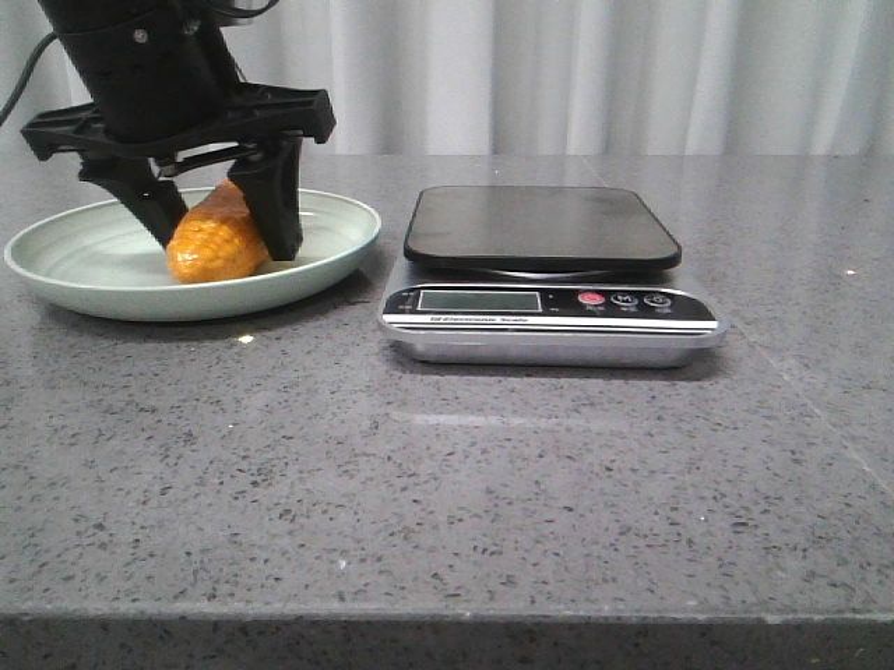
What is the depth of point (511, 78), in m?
0.804
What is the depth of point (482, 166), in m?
0.764
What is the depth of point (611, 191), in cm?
82.4
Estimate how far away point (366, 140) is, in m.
0.763
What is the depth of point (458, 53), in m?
0.727
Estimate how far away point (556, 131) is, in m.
0.806
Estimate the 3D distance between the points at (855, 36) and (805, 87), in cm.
7.8
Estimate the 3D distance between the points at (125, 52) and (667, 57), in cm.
66.4
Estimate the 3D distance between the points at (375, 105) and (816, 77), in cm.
49.4
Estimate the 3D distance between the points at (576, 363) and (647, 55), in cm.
63.1
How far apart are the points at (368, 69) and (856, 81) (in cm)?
51.9
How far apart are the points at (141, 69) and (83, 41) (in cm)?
2.4
